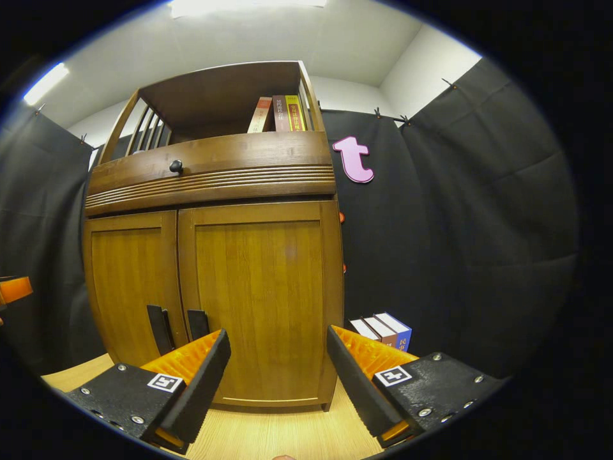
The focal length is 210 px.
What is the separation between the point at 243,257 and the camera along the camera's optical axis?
0.274 m

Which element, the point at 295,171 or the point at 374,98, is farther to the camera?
the point at 374,98

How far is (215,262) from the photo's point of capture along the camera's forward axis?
267 mm

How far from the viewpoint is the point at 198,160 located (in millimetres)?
276

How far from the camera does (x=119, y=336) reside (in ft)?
0.703

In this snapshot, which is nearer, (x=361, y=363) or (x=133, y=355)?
(x=361, y=363)

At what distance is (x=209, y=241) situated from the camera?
0.269 m

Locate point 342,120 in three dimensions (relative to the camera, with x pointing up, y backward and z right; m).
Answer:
(0.555, -0.794, 0.187)

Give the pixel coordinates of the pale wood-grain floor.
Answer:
(267, 434)

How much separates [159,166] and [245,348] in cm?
37.2

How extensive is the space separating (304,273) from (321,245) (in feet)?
0.164

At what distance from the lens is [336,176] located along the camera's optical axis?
75.1 cm

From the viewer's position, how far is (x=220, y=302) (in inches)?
10.31

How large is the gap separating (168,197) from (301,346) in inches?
13.36

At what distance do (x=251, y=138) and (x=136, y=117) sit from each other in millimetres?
899

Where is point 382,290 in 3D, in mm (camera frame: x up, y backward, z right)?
(-253, -711, 299)

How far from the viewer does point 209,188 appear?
27.2cm

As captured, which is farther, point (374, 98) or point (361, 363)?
point (374, 98)
